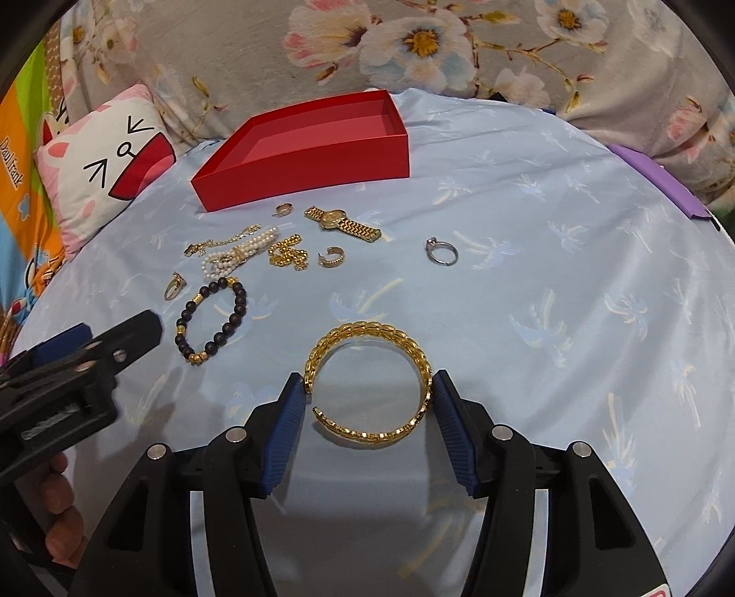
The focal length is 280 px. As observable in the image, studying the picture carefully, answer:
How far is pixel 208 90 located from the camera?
0.418 m

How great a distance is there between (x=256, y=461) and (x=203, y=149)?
705mm

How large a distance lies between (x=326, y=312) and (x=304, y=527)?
116mm

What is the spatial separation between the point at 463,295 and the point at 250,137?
44.4 centimetres

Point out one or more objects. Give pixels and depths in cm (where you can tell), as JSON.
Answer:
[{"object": "open red box", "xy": [302, 161], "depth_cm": 24.9}, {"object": "bead bracelet", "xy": [212, 322]}, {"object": "gold bangle", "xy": [368, 381]}]

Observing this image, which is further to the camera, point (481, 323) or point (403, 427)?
point (481, 323)

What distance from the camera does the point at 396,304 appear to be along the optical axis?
0.536 ft

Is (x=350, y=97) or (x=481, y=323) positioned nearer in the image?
(x=481, y=323)

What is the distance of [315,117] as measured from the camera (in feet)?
1.318

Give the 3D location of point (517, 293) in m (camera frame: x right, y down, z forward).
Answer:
(0.091, -0.009, 0.157)

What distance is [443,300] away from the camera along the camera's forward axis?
0.161 meters

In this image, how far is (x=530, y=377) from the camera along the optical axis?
0.122 meters

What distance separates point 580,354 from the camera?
0.404 feet

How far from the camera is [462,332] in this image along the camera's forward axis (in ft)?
0.477

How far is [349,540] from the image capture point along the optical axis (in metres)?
0.086

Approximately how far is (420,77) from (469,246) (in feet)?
1.555

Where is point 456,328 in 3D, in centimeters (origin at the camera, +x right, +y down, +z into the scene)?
(4.6, 1.1, 14.7)

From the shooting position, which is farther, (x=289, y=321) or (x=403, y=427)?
(x=289, y=321)
